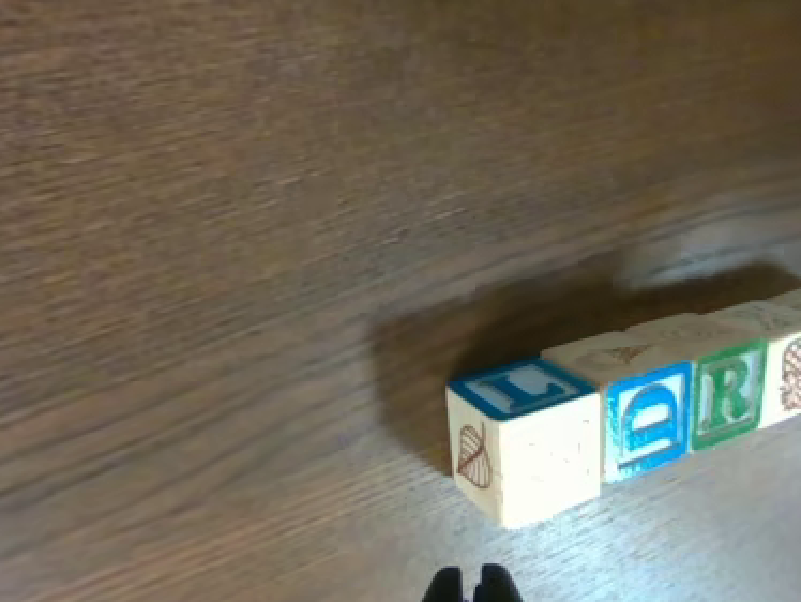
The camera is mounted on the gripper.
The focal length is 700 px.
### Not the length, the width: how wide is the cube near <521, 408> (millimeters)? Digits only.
39

